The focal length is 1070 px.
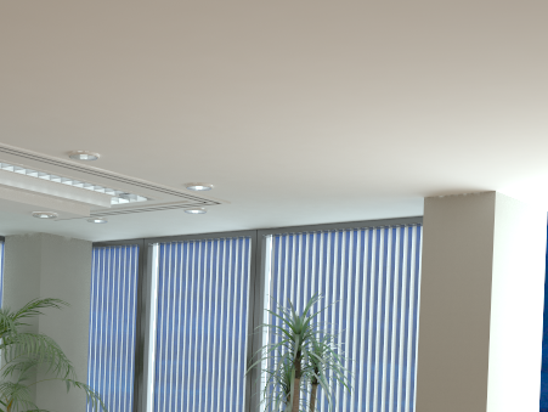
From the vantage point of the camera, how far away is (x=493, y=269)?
8694 mm

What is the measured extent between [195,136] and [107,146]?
694 millimetres

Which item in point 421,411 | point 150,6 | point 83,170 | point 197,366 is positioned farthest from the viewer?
point 197,366

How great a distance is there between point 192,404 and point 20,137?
4.95 meters

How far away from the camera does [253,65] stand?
5569 mm

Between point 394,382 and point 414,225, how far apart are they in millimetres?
1452

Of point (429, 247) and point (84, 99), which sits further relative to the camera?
point (429, 247)

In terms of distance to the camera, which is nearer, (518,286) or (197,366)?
(518,286)

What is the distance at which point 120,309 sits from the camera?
1212 cm

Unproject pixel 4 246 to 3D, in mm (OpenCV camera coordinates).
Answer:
(-3066, 428, 12094)

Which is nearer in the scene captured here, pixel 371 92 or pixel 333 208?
pixel 371 92

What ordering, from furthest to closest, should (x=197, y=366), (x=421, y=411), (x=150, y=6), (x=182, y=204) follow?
(x=197, y=366) > (x=182, y=204) > (x=421, y=411) > (x=150, y=6)

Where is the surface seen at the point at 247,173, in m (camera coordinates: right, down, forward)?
(-0.21, -0.24, 8.24)

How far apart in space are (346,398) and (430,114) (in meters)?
3.90

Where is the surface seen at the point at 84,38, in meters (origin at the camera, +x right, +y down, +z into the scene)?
(-0.89, -0.78, 5.17)

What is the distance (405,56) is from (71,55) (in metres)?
1.62

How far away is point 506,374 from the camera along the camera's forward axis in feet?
28.9

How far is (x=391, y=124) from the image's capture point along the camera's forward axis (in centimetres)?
673

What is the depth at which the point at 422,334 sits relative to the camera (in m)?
8.90

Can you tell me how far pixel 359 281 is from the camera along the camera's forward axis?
1046 centimetres

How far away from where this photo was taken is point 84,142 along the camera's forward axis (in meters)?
7.31

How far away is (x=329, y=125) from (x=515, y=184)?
7.50 feet

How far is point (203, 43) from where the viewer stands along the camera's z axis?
206 inches
